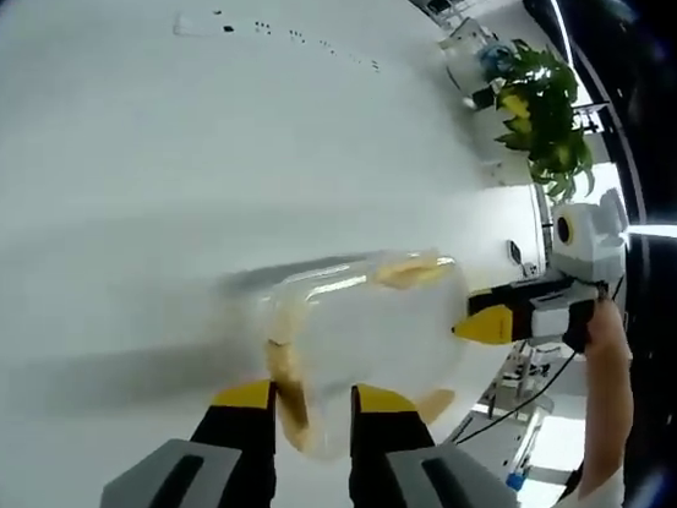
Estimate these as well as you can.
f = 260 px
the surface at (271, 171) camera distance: 19 cm
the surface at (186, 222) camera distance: 15 cm
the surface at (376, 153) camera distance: 27 cm
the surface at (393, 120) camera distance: 30 cm
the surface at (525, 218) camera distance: 81 cm
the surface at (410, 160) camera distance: 31 cm
